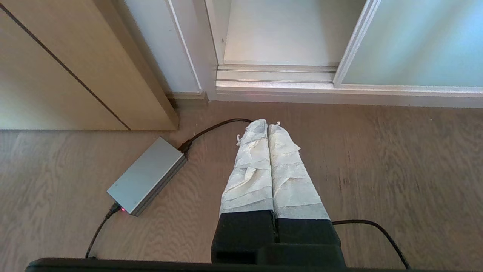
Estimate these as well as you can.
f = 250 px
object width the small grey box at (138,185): 10.9 cm.
